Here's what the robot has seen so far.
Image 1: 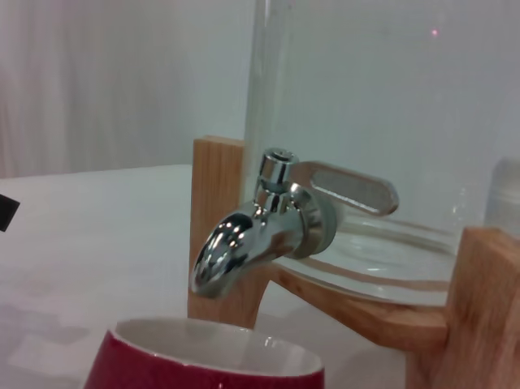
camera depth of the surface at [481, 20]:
20.2 cm.
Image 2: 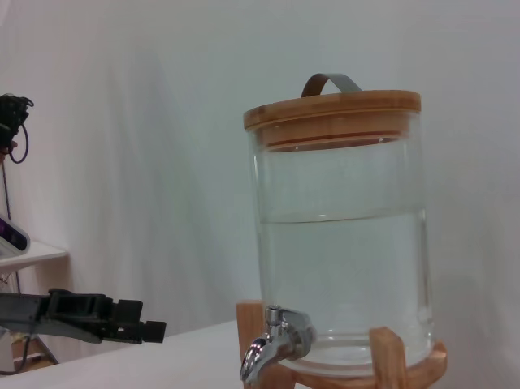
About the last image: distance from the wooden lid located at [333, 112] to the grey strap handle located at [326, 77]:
7.3 cm.
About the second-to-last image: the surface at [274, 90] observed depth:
21.3 cm.
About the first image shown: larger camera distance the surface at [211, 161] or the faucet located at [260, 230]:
The surface at [211, 161].
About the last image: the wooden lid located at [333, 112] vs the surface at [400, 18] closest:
The wooden lid located at [333, 112].
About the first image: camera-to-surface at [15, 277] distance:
40.9 cm.
